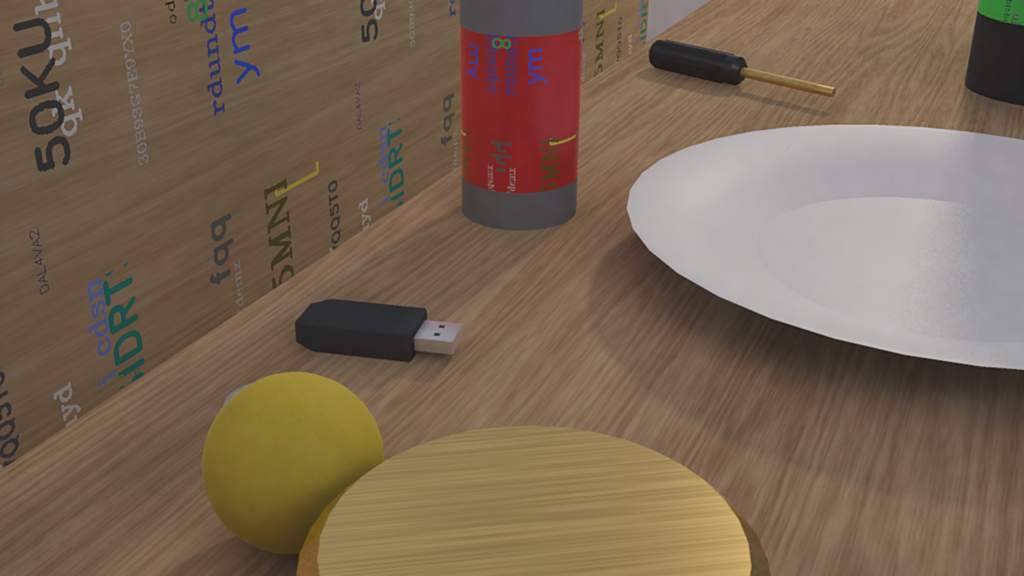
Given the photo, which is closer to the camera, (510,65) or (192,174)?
(510,65)

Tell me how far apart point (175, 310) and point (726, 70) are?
1.139 ft

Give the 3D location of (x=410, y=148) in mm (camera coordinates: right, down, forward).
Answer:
(-81, -111, 920)

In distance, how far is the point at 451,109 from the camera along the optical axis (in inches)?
38.36

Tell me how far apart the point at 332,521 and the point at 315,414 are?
0.116 ft

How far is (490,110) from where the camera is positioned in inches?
16.39

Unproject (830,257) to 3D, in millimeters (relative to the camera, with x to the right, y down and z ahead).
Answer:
(111, -11, 402)

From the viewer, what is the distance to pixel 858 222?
0.432m

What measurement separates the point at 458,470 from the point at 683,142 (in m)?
0.335

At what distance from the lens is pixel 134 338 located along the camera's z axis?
65.6cm

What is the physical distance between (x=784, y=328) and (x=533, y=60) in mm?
129

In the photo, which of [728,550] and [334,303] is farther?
[334,303]

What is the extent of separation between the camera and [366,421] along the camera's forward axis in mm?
251

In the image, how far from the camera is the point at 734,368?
1.108ft

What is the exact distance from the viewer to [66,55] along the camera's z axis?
0.572 meters

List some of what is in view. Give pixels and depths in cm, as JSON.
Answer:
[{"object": "screwdriver", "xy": [720, 66], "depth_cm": 61.7}]

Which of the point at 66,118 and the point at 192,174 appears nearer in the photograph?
the point at 66,118

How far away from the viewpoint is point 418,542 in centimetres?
20.6
